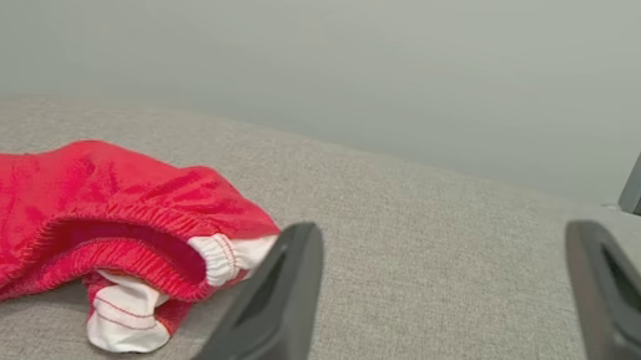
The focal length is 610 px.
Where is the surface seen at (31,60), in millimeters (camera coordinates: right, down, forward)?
(-339, -143, 823)

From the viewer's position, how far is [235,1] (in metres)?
0.738

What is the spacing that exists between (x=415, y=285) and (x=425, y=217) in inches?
3.18

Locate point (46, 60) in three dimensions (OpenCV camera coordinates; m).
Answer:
(-0.320, -0.142, 0.819)

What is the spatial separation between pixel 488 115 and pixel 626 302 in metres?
0.690

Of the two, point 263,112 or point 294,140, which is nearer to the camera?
point 294,140

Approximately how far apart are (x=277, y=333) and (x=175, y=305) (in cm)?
21.8

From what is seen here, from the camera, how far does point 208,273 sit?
0.270 meters

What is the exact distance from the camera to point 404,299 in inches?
12.75

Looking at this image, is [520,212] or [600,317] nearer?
[600,317]

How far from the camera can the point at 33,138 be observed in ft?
1.467

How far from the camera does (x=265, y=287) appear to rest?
0.093 meters

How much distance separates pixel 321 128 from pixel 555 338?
0.521 meters

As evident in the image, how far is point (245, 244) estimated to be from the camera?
0.303m

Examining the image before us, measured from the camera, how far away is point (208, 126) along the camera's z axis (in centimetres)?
50.3

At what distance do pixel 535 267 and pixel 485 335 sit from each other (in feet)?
0.274

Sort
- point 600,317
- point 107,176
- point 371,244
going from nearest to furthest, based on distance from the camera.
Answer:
point 600,317, point 107,176, point 371,244

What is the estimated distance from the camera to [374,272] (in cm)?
34.1

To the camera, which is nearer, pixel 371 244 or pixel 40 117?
pixel 371 244

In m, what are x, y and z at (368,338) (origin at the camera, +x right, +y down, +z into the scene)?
(0.023, 0.077, 0.296)

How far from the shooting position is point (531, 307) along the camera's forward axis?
0.330 m

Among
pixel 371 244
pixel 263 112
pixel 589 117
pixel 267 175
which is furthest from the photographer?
pixel 263 112

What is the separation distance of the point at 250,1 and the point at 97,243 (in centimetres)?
50.4
